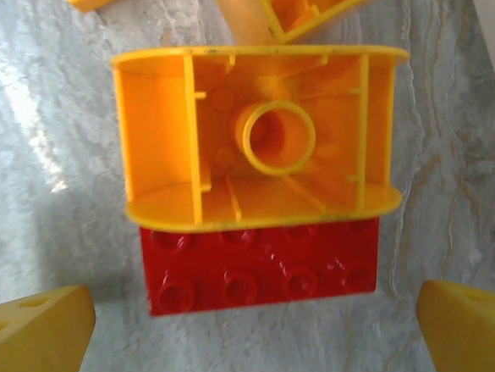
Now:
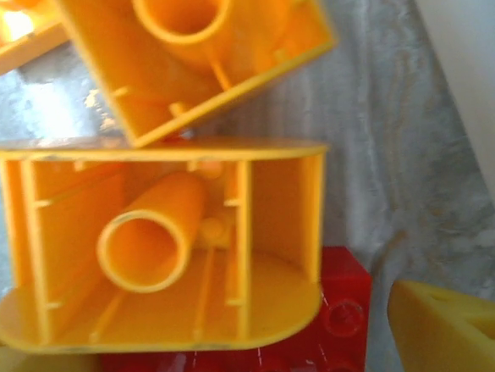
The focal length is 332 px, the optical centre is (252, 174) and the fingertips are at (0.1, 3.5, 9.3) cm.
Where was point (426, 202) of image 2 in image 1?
[456, 130]
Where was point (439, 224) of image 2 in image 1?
[467, 148]
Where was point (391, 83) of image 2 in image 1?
[429, 22]
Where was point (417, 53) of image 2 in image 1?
out of view
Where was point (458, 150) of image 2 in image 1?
[483, 82]
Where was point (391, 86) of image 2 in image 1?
[428, 25]
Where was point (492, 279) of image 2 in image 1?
out of view
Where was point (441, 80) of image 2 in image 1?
[470, 19]
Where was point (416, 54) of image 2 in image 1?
out of view
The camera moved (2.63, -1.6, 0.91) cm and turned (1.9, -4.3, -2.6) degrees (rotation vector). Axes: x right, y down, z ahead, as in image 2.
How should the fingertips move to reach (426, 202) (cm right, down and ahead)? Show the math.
Same point in image 1: (456, 130)
Lens distortion: small
Without the rotation = (456, 130) rotated by (-1.9, 4.3, 2.6) degrees = (493, 149)
Shift in x = 493 - 426 = 67 px
Pixels from centre = 493 - 252 = 241 px
Depth = (focal length × move right - pixels from centre × move ahead) / shift = (332 × 2.63 - 241 × 0.91) / 67 = (873.16 - 219.31) / 67 = 653.85 / 67 = 9.8 cm
Right of the camera = (x - centre x) × depth / focal length = (426 - 252) × 9.8 / 332 = 5.1 cm
Down from the camera = (y - centre y) × depth / focal length = (202 - 174) × 9.8 / 332 = 0.8 cm
From the fingertips = (right, down, depth) - fingertips = (5.1, 0.8, 9.8) - (0.1, 3.5, 9.3) = (5.0, -2.7, 0.5) cm
Is that point where the fingertips would close? no
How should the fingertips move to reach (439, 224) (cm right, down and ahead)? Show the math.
Same point in image 1: (467, 148)
Lens distortion: small
Without the rotation = (467, 148) rotated by (-1.9, 4.3, 2.6) degrees = (505, 169)
Shift in x = 505 - 439 = 66 px
Pixels from centre = 505 - 252 = 253 px
Depth = (focal length × move right - pixels from centre × move ahead) / shift = (332 × 2.63 - 253 × 0.91) / 66 = (873.16 - 230.23) / 66 = 642.93 / 66 = 9.7 cm
Right of the camera = (x - centre x) × depth / focal length = (439 - 252) × 9.7 / 332 = 5.5 cm
Down from the camera = (y - centre y) × depth / focal length = (224 - 174) × 9.7 / 332 = 1.5 cm
From the fingertips = (right, down, depth) - fingertips = (5.5, 1.5, 9.7) - (0.1, 3.5, 9.3) = (5.4, -2.0, 0.4) cm
Is that point where the fingertips would close? no
